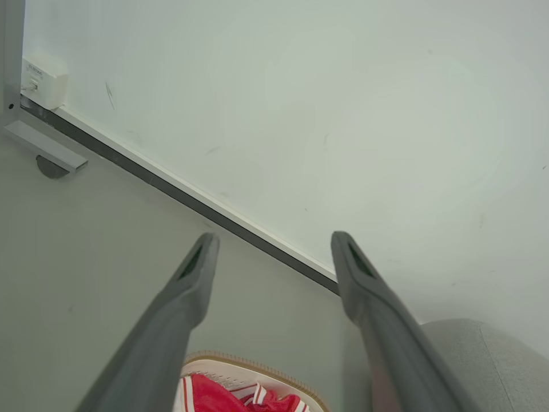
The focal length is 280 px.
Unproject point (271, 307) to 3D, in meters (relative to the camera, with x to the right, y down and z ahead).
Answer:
(-0.008, 0.263, 0.711)

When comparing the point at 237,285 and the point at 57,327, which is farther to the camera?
the point at 237,285

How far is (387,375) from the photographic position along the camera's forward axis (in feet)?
0.20

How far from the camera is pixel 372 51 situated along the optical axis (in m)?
0.53

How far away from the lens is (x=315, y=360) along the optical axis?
0.68 m

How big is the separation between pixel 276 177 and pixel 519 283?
2.412ft

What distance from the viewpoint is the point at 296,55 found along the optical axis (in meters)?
0.55

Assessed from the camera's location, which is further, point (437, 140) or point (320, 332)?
point (320, 332)

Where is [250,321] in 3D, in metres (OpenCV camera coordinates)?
(-0.057, 0.276, 0.650)

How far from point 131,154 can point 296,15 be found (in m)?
0.50

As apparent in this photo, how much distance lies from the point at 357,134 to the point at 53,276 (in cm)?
66.0

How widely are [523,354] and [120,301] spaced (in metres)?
0.78

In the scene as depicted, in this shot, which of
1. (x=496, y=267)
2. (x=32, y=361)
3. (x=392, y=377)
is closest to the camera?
(x=392, y=377)

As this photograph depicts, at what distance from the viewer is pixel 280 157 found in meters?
0.67

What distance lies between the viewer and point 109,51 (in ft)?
1.94

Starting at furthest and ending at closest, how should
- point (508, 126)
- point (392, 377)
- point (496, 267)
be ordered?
1. point (496, 267)
2. point (508, 126)
3. point (392, 377)

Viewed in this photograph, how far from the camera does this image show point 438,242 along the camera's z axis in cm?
72.7

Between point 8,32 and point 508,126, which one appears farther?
point 508,126

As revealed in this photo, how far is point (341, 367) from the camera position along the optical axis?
2.302ft

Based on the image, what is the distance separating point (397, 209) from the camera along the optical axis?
0.69 meters

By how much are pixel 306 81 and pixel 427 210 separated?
1.371 feet

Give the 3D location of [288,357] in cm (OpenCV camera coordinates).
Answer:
(3.3, 35.8, 63.9)

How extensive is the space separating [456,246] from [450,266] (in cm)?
7.3
